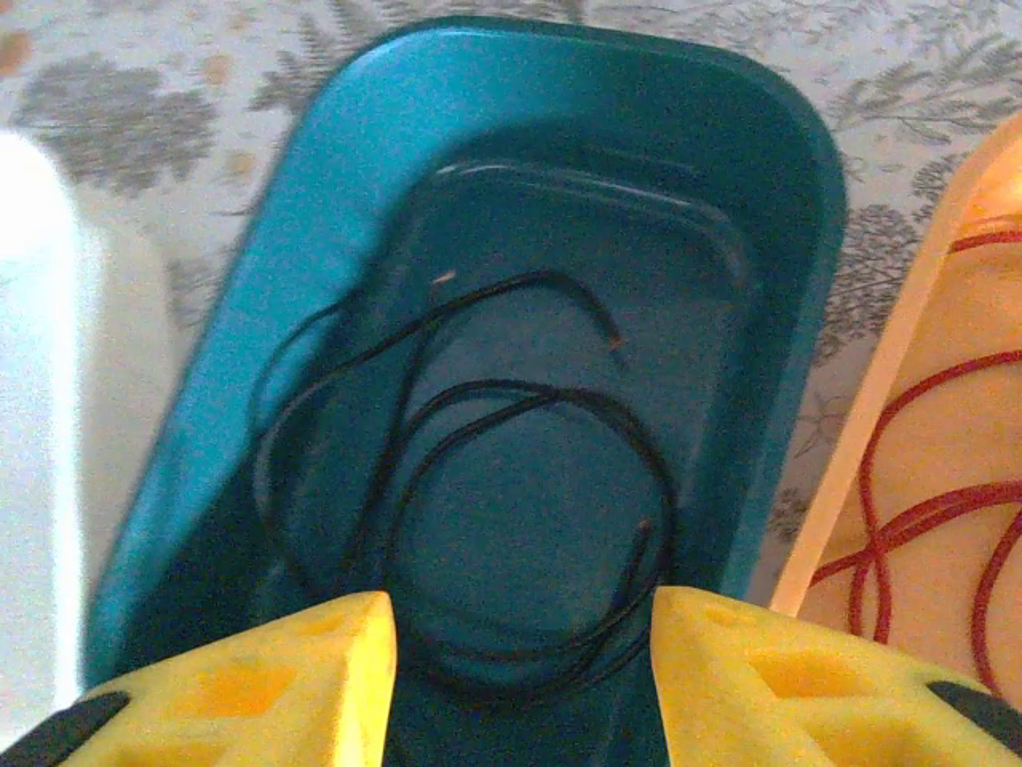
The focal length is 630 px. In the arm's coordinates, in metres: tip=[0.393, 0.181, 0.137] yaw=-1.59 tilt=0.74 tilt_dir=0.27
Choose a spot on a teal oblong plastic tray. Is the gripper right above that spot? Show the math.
Teal oblong plastic tray: at (484, 151)
Where the gripper would land: (610, 582)
Error right in the image ≈ -0.035 m
Error up in the image ≈ 0.155 m
Image right, in the arm's axes = (cos(yaw), sin(yaw)) = (cos(-1.59), sin(-1.59)) = (-0.019, -1.000)
Image up, in the arm's axes = (-sin(yaw), cos(yaw)) = (1.000, -0.019)
Move = error right × image right + error up × image up = -0.035 × (-0.019, -1.000) + 0.155 × (1.000, -0.019) = (0.156, 0.032) m
New position = tip + move = (0.393, 0.181) + (0.156, 0.032) = (0.549, 0.213) m
Distance to move = √(0.156² + 0.032²) = 0.159 m
Lined up (within 0.02 m)? 0.159 ≥ 0.02, so no
